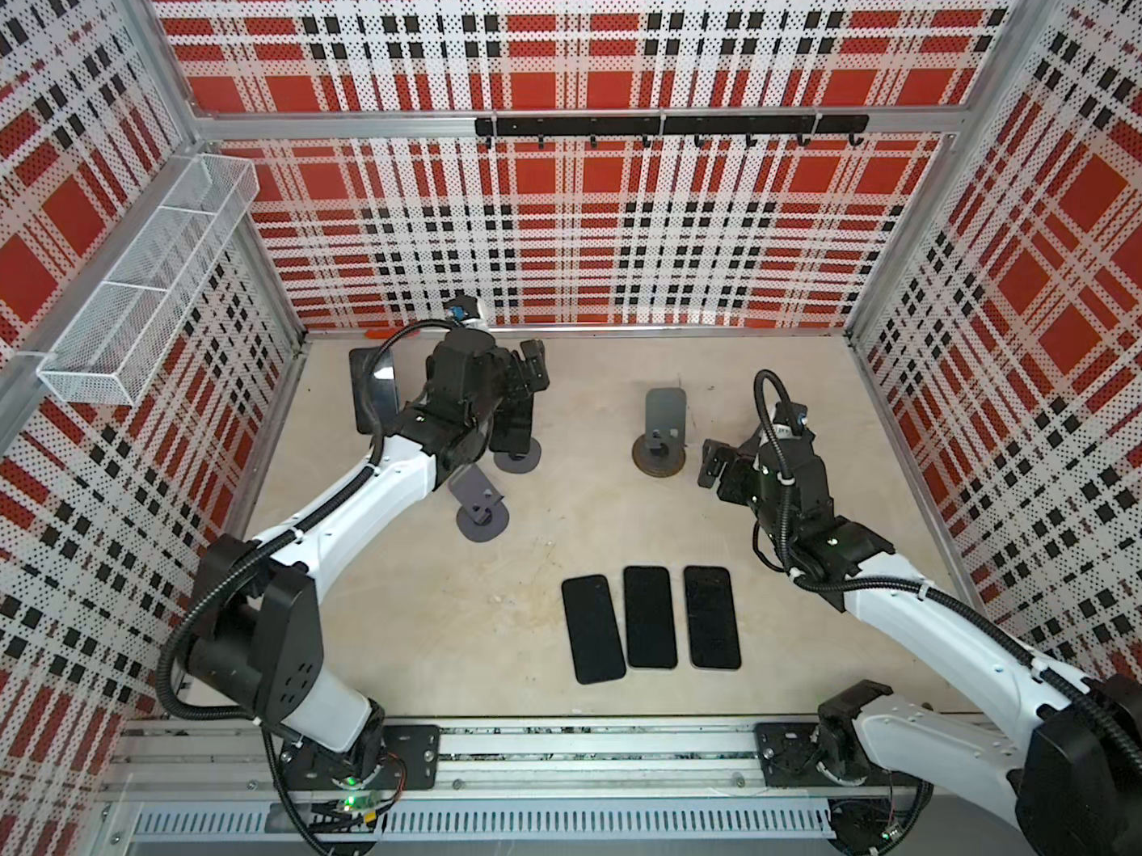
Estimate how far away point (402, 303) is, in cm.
123.9
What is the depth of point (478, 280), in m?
1.197
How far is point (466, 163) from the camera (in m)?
0.992
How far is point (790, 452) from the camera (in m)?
0.641
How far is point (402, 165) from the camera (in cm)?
98.9
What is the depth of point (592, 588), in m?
0.886
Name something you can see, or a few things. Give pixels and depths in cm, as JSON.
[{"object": "black phone", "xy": [648, 592], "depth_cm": 87.7}, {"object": "black hook rail", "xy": [592, 126], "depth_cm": 89.7}, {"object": "white wire mesh basket", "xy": [211, 196], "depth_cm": 91.2}, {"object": "brown base phone stand", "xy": [661, 451], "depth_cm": 103.0}]
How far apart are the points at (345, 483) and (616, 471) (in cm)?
57.4
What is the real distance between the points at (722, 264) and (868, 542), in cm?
70.3
